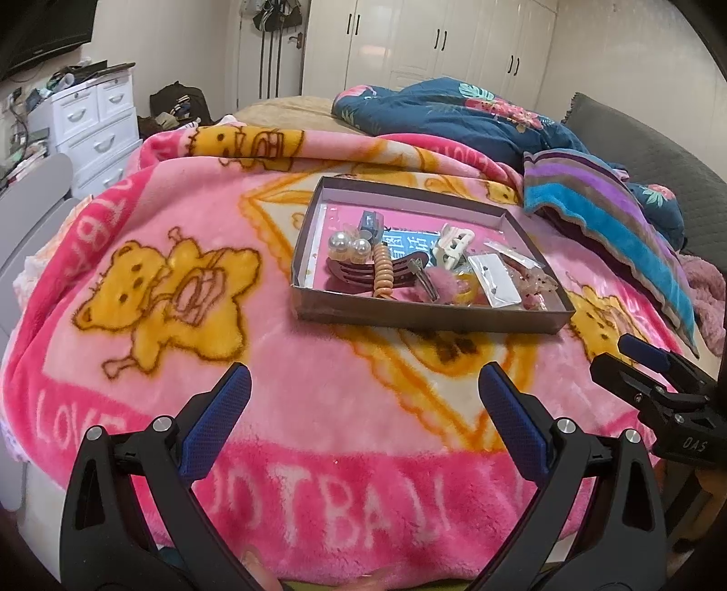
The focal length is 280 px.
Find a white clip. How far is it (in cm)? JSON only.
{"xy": [453, 242], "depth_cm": 31.9}
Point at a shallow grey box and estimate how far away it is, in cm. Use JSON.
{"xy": [311, 304], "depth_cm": 22.8}
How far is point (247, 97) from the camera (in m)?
2.505
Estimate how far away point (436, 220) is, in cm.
40.4
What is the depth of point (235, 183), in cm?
40.1
